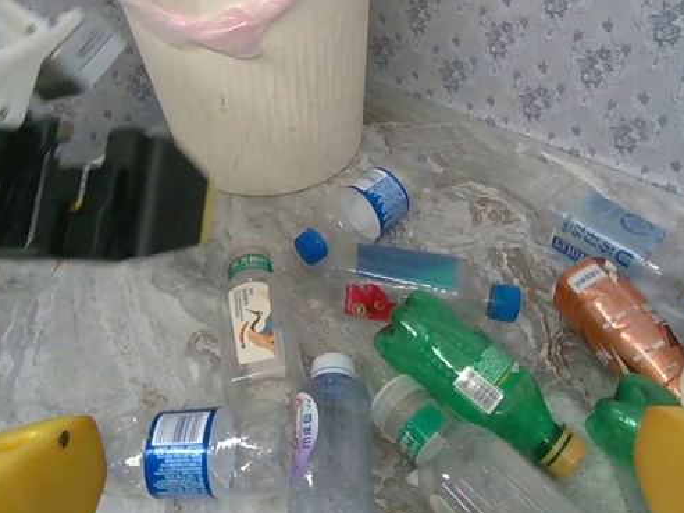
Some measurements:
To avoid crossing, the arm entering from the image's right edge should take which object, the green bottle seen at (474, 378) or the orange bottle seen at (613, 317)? the orange bottle
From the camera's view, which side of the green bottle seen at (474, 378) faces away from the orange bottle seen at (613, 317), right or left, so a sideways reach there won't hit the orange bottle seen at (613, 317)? left
